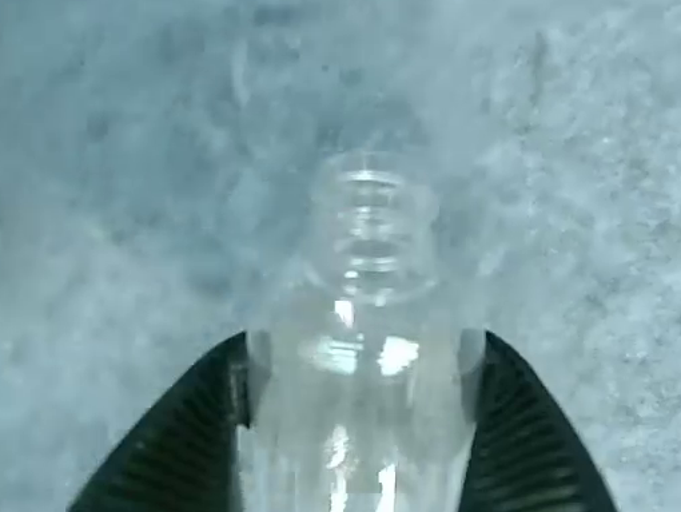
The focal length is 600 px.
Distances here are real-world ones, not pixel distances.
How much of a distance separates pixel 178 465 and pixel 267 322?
1.59 inches

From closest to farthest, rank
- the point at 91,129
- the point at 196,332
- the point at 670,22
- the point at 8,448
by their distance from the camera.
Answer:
the point at 670,22, the point at 91,129, the point at 196,332, the point at 8,448

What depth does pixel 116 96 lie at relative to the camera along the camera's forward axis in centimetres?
11.0

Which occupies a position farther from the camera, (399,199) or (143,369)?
(143,369)

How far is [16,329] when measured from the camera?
0.141 m

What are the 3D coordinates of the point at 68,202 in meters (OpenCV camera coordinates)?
(-0.053, -0.011, 0.122)

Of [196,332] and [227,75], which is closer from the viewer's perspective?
[227,75]

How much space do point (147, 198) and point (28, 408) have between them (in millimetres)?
70

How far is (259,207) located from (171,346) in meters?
0.043

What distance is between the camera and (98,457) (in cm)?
16.1

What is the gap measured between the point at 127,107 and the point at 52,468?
0.105 m

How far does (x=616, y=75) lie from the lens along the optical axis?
0.322 feet

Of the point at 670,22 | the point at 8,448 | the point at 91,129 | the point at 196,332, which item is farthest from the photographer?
the point at 8,448

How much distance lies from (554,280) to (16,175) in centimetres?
10.8

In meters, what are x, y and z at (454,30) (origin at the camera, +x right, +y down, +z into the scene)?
(0.019, -0.037, 0.097)

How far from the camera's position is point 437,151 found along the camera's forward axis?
0.109 metres

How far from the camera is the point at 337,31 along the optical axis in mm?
100

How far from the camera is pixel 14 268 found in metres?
0.132

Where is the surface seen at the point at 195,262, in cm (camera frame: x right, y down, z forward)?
(-3.0, 0.1, 12.7)

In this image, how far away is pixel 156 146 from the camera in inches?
4.49

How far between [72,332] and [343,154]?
7.5 cm

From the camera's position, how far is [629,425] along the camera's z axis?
5.46 inches
